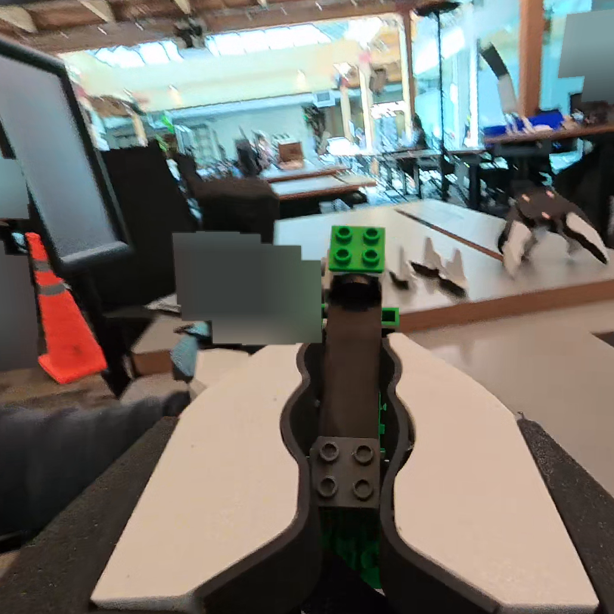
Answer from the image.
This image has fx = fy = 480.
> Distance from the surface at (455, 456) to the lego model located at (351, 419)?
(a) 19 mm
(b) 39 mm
b
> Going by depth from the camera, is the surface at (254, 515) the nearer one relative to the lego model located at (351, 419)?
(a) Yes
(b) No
a
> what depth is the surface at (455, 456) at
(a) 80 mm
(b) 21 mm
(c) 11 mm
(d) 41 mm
a
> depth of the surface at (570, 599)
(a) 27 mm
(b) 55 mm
b
